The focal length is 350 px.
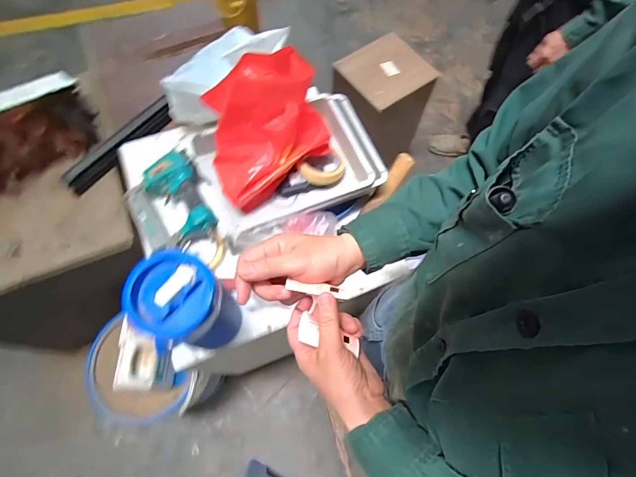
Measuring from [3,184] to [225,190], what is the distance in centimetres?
53.4

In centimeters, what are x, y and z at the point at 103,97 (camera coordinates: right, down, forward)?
(-56.7, -37.4, 92.3)

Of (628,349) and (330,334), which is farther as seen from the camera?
(330,334)

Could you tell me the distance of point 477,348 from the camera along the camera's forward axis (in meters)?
0.246

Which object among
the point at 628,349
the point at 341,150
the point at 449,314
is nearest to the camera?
the point at 628,349

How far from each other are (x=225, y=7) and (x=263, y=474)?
1.269 m

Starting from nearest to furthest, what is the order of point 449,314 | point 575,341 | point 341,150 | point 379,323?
point 575,341, point 449,314, point 379,323, point 341,150

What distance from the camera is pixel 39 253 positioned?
745mm

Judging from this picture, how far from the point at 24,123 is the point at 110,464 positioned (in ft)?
3.241

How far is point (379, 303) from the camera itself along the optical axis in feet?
1.936

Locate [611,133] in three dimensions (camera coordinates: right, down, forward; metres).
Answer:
(0.179, -0.064, 0.213)

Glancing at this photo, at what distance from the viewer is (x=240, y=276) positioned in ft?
1.150

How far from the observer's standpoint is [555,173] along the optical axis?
24.8 cm

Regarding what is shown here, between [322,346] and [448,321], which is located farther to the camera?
[322,346]

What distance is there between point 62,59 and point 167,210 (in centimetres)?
145.6

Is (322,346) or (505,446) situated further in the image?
(322,346)

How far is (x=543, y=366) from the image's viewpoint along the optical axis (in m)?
0.204

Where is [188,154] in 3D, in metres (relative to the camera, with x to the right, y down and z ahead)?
(-0.276, -0.179, 0.745)

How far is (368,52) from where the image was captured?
1.151 m

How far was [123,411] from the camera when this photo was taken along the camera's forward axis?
0.830 m

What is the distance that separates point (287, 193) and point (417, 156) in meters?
1.022

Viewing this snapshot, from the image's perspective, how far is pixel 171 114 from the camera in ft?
2.601

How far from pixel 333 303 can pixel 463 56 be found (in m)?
1.748
